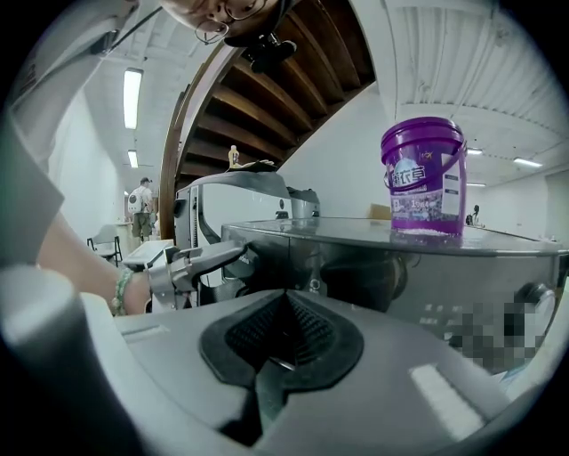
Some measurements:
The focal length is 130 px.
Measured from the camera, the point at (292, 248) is 144 millimetres away.
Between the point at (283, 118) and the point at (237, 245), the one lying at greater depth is the point at (283, 118).
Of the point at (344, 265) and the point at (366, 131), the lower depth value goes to the point at (344, 265).
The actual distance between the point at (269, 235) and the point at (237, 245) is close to 58 millimetres.
